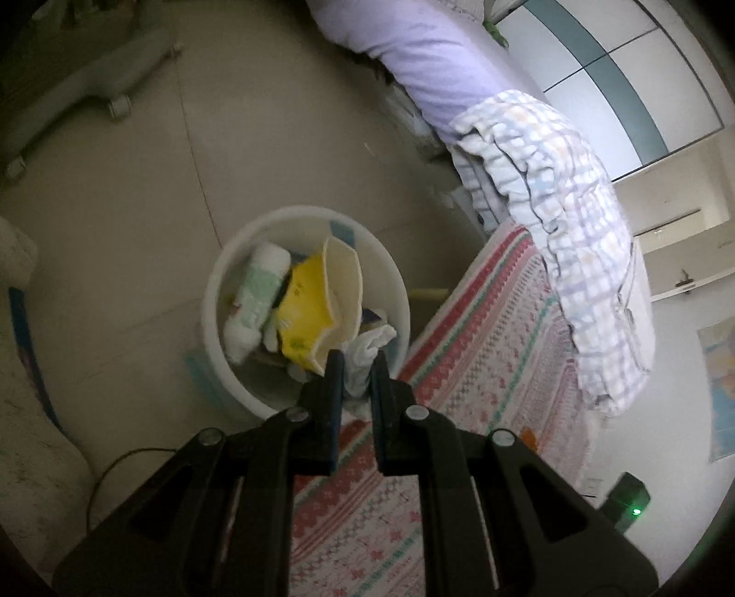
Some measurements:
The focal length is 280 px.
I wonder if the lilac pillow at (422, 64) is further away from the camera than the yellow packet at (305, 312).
Yes.
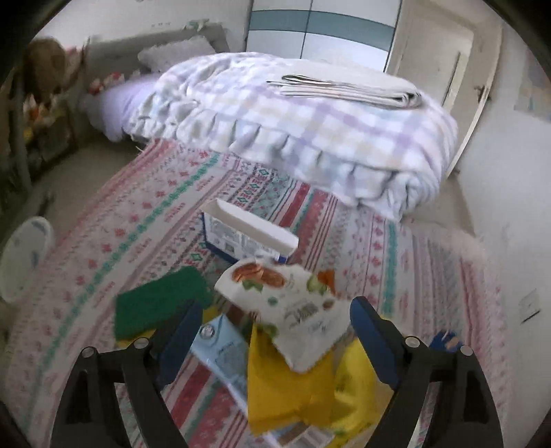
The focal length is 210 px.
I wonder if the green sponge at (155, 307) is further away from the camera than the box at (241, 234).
No.
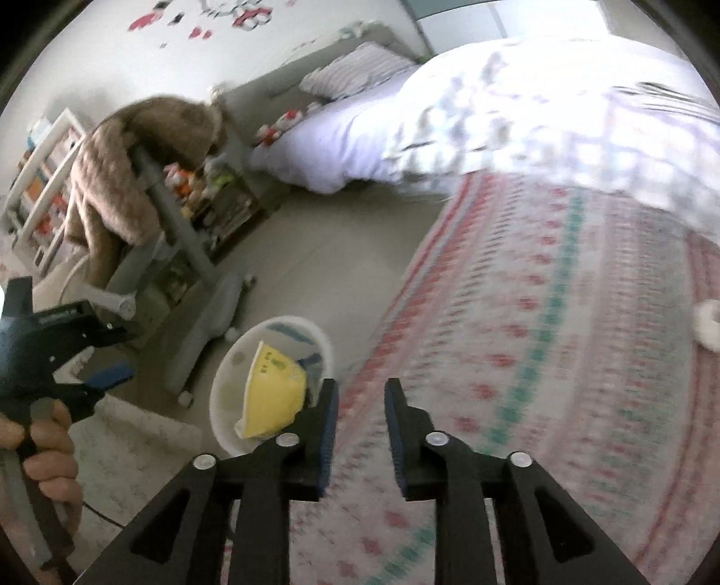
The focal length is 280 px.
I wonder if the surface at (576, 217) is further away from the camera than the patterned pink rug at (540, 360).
Yes.
